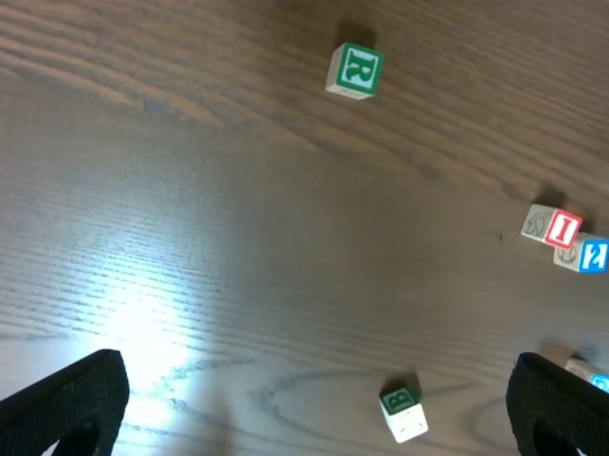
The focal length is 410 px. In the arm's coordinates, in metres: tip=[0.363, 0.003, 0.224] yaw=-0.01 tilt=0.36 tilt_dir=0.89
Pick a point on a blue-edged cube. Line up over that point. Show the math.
Blue-edged cube: pixel (585, 259)
Spot straight below the gripper: (243, 219)
Offset right in the image ≈ 0.293 m
Offset up in the image ≈ -0.037 m
Image right, in the arm's axes = (cos(yaw), sin(yaw)) = (cos(-0.01), sin(-0.01)) = (1.000, -0.010)
Image up, in the arm's axes = (-sin(yaw), cos(yaw)) = (0.010, 1.000)
Move = offset right × image right + offset up × image up = 0.293 × (1.000, -0.010) + (-0.037) × (0.010, 1.000) = (0.293, -0.040) m
Goal = tip + move = (0.363, 0.003) + (0.293, -0.040) = (0.656, -0.037) m
Distance to move = √(0.293² + (-0.040)²) = 0.296 m
Lined up to begin with (within 0.02 m)? 0.296 ≥ 0.02, so no
